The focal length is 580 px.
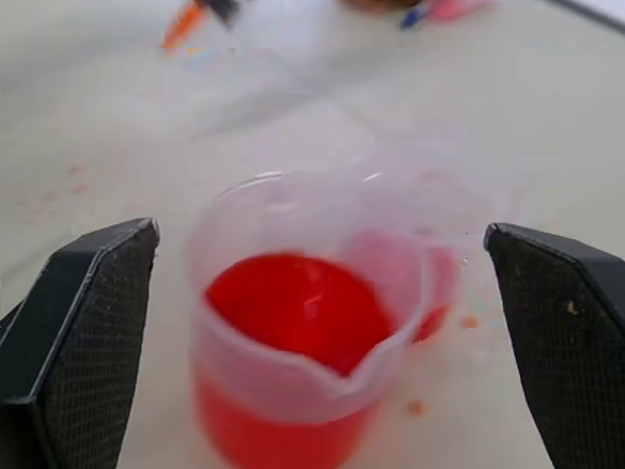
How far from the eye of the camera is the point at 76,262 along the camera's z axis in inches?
2.86

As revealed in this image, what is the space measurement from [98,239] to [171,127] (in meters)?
0.36

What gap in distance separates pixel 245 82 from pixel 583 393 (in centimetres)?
45.8

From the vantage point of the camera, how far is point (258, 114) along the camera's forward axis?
0.46 m

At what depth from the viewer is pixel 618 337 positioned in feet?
0.23

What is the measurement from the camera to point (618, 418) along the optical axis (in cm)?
6.8

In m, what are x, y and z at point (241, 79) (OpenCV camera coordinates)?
(-0.063, -0.137, 0.497)

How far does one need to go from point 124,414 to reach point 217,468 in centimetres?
18.0

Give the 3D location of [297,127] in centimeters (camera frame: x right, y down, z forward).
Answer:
(-1.2, -8.5, 45.1)

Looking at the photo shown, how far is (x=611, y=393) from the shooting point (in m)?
0.07

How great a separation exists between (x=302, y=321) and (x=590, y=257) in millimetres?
184

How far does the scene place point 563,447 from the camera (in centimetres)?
7.9

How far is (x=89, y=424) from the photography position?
68mm

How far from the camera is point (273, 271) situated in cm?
26.2

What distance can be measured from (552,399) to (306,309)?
0.593 ft

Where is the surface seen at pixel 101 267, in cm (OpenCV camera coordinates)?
(-2.7, 0.4, 7.3)

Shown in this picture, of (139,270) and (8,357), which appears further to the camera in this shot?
(139,270)

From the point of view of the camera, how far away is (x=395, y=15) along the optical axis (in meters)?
0.63

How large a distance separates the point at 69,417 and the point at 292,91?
1.488ft
